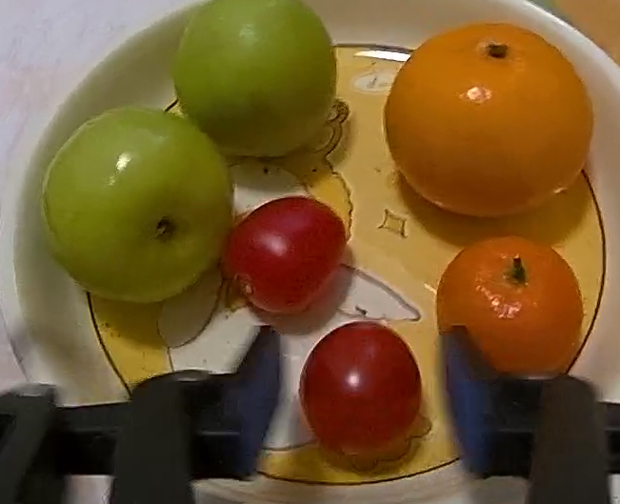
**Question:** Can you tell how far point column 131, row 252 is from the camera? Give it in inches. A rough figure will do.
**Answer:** 7 inches.

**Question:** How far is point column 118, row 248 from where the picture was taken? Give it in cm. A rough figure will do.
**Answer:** 18 centimeters.

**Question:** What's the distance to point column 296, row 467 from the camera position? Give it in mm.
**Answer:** 180 millimeters.

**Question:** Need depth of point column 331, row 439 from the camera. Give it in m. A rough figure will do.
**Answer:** 0.15 meters.

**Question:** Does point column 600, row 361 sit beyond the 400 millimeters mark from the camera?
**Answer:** No.

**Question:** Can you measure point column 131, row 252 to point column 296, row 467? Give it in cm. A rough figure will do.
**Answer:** 7 centimeters.

